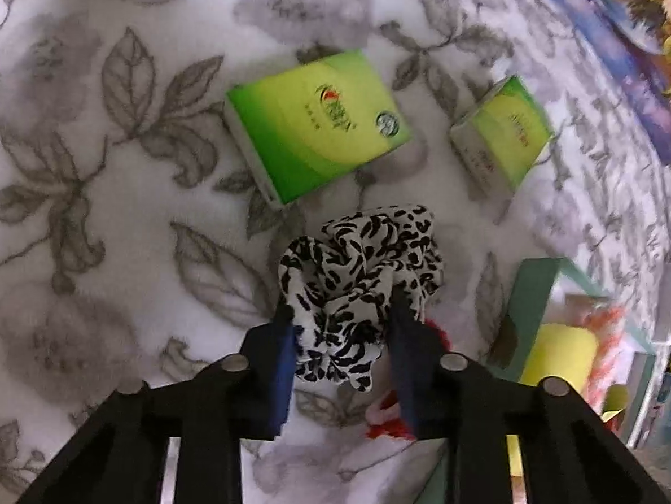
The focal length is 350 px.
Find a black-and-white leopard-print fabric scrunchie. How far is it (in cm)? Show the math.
Pixel: (359, 267)
Edge pixels: (347, 215), (378, 359)
Span in pixels = √((378 - 347)² + (359 - 215)²) = 147 px
Real span ≈ 5.3 cm
Depth = focal length · real span / span in pixels = 350 · 5.3 / 147 = 12.6 cm
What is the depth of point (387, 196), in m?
0.163
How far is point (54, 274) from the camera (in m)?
0.103
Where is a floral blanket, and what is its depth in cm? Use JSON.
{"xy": [57, 103], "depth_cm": 10.9}
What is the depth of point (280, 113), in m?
0.123
